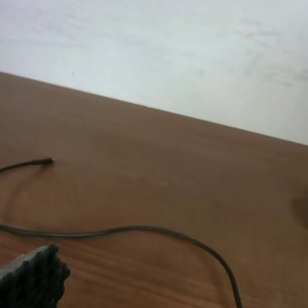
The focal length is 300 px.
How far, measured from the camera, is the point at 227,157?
1.636ft

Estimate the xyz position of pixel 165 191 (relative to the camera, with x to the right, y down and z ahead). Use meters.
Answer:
(0.017, 0.050, 0.403)

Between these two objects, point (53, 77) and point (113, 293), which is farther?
point (53, 77)

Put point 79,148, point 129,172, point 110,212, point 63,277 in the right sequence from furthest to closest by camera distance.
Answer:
1. point 79,148
2. point 129,172
3. point 110,212
4. point 63,277

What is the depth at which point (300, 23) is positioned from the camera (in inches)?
19.17

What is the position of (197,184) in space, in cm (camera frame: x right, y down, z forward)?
(6.3, 4.4, 42.3)

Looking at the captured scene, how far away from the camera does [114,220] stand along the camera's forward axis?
0.345m

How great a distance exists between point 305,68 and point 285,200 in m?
0.271

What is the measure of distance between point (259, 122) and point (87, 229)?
16.34 inches

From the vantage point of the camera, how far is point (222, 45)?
544mm

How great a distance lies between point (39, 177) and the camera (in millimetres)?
401

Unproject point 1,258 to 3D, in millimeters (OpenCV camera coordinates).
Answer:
(-136, 95, 293)

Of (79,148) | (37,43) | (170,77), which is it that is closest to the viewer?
(79,148)

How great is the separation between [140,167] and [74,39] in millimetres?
337

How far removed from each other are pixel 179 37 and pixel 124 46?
0.114 m

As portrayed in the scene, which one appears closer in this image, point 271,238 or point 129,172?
point 271,238

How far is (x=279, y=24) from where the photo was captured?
0.499 m

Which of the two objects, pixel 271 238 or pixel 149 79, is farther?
pixel 149 79

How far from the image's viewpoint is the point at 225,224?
0.355m

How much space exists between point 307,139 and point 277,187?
8.09 inches

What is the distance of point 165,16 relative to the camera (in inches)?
21.75

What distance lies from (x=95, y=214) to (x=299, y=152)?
1.347 feet

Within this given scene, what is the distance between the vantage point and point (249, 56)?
53.8 cm
